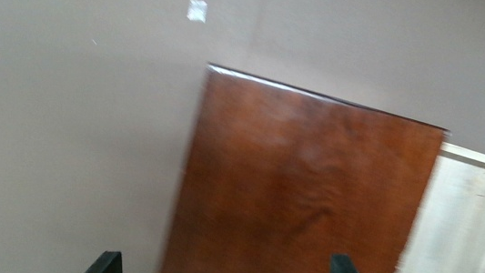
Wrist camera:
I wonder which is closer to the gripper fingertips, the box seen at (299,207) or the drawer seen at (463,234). the box
